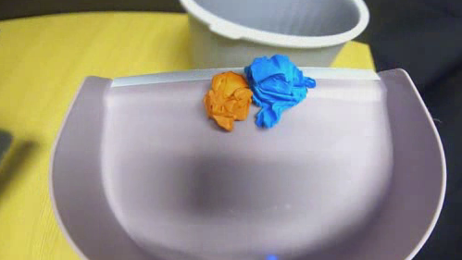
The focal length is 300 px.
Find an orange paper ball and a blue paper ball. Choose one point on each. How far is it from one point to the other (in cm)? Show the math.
Orange paper ball: at (227, 100), depth ~ 17.6 cm
Blue paper ball: at (278, 88), depth ~ 17.3 cm
Gap in the image plane ~ 3.2 cm
Depth gap = 17.6 - 17.3 = 0.3 cm
Distance = sqrt(gap in the image plane**2 + depth gap**2) = sqrt(3.2**2 + 0.3**2) = 3.2 cm
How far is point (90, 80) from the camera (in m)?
0.173
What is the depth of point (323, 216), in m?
0.171
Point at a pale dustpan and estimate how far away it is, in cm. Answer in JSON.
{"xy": [248, 195], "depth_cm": 17.5}
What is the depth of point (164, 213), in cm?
17.0
